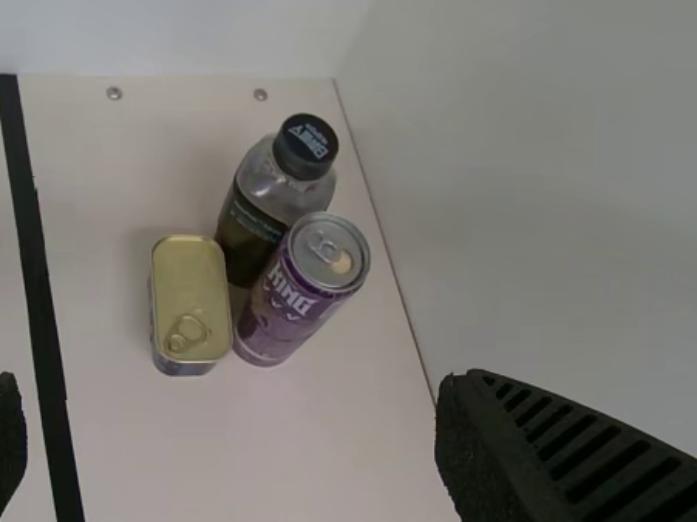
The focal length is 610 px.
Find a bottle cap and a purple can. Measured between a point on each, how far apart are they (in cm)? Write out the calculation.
Bottle cap: at (306, 142), depth ≈ 37.7 cm
Purple can: at (320, 264), depth ≈ 36.9 cm
Offset across the image ≈ 7.7 cm
Depth offset = 37.7 − 36.9 = 0.8 cm
Distance = √(offset across the image² + depth offset²) = √(7.7² + 0.8²) = 7.7 cm
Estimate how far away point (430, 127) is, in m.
0.496
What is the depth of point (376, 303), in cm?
55.1
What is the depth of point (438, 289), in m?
0.515
